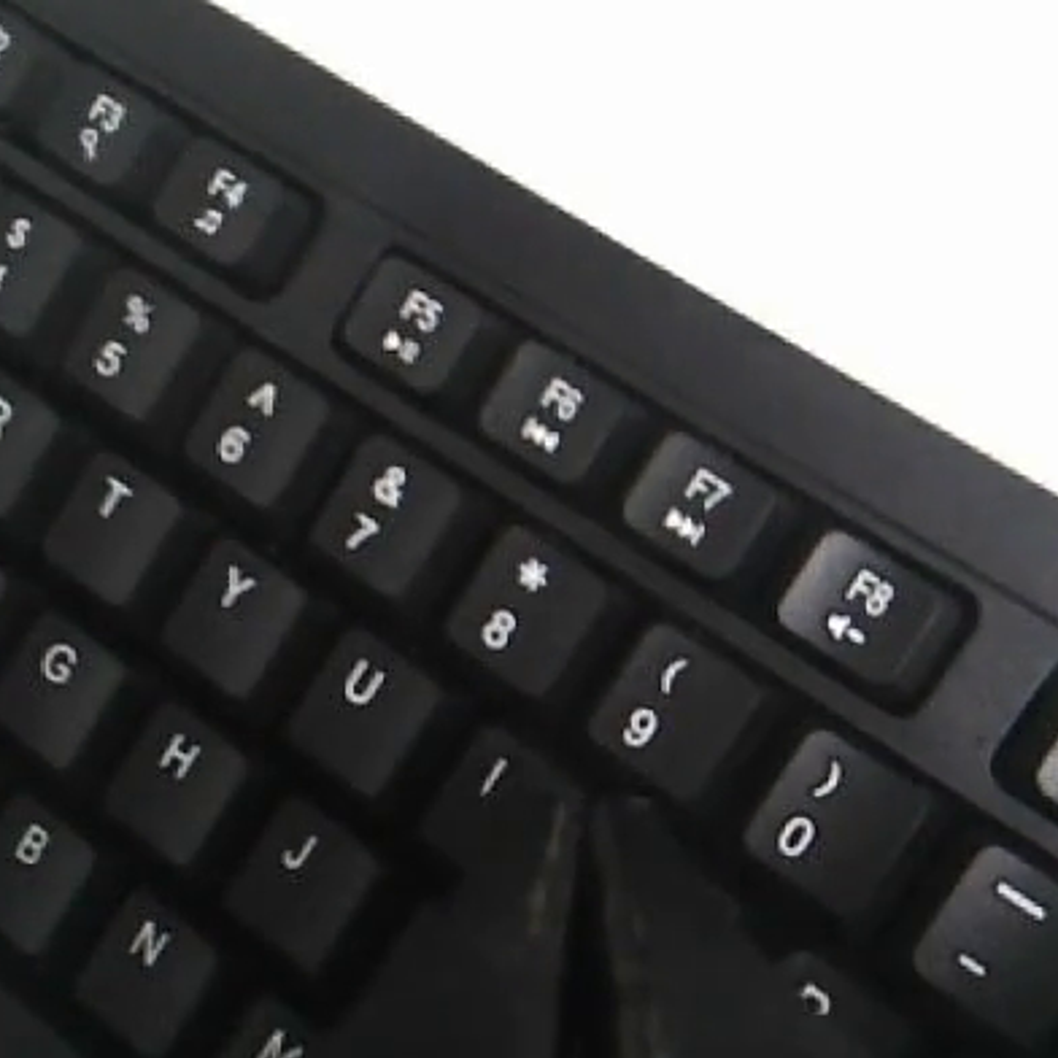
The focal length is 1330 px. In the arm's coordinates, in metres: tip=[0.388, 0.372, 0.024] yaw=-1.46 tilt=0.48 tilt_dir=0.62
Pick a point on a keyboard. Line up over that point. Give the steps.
Keyboard: at (222, 500)
Spot straight below the gripper: (617, 933)
Offset right in the picture ≈ -0.048 m
Offset up in the picture ≈ 0.046 m
Picture right, in the arm's axes = (cos(yaw), sin(yaw)) = (cos(-1.46), sin(-1.46)) = (0.111, -0.994)
Picture up, in the arm's axes = (-sin(yaw), cos(yaw)) = (0.994, 0.111)
Move = offset right · picture right + offset up · picture up = -0.048 · (0.111, -0.994) + 0.046 · (0.994, 0.111) = (0.040, 0.053) m
Target = tip + move = (0.388, 0.372) + (0.040, 0.053) = (0.428, 0.425) m
Length of the move = √(0.040² + 0.053²) = 0.066 m
Lined up already (within 0.02 m)? 0.066 ≥ 0.02, so no
